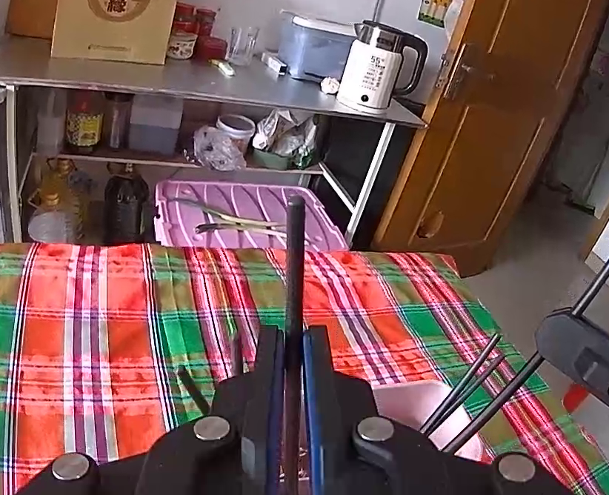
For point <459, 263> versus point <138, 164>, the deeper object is point <459, 263>.
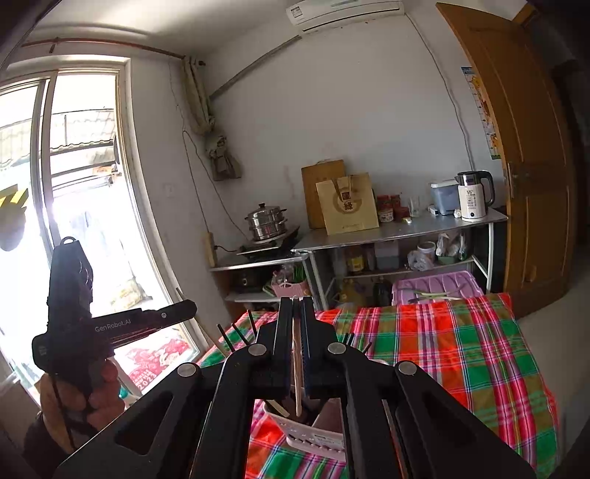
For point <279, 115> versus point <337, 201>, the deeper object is point <279, 115>.
